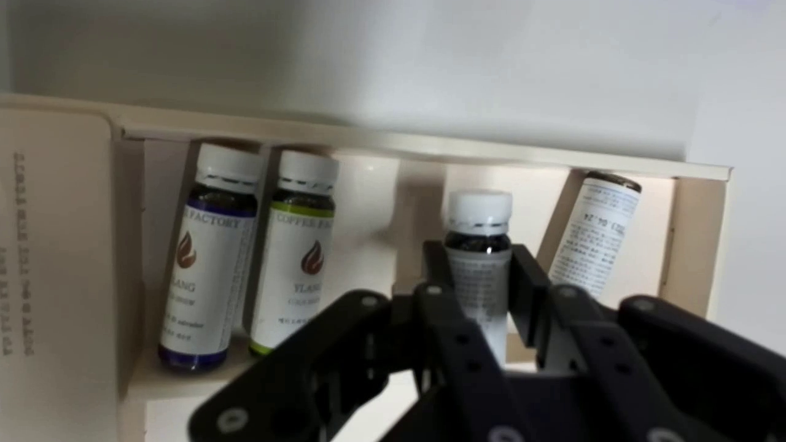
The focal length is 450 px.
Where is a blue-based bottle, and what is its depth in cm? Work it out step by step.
Position in the image: (219, 212)
Edges: (193, 370), (231, 148)
Span in the image = √((231 − 193)² + (370 − 148)²) = 225 px
True span ≈ 7.8 cm
Distance from the camera = focal length × true span ÷ span in the image = 450 × 7.8 ÷ 225 = 15.6 cm
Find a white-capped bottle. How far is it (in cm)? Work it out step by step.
Position in the image: (296, 253)
Edges: (264, 251), (326, 261)
Span in the image = √((326 − 264)² + (261 − 251)²) = 63 px
True span ≈ 2.2 cm
Distance from the camera = focal length × true span ÷ span in the image = 450 × 2.2 ÷ 63 = 15.7 cm
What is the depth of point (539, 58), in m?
0.20
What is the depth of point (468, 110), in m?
0.20
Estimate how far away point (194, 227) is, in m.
0.15
